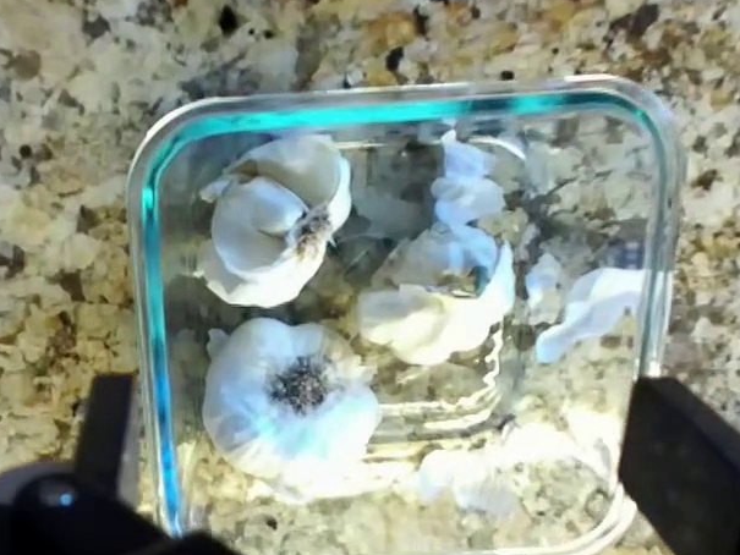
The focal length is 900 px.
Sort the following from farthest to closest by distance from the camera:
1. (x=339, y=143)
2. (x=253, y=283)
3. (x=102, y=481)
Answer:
(x=339, y=143) → (x=253, y=283) → (x=102, y=481)

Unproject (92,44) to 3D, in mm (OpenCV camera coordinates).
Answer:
(-94, -79, 297)

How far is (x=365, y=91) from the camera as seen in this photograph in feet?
1.032

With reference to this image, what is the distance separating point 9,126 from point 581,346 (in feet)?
0.755

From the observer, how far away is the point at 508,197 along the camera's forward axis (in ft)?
1.125

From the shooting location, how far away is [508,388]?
36.7 centimetres

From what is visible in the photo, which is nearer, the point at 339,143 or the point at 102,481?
the point at 102,481

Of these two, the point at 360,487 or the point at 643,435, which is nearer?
the point at 643,435

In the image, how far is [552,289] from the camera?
35.6 centimetres

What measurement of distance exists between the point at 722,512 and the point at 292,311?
21.8cm

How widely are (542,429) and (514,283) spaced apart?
8.3 cm

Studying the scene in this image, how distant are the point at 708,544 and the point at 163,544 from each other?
0.087 metres

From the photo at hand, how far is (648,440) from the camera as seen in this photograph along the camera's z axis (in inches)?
6.27

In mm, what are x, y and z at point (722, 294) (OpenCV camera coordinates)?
(133, 7, 374)

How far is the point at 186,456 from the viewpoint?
349 mm

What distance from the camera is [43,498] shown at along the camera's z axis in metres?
0.106

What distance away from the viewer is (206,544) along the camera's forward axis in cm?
9.4
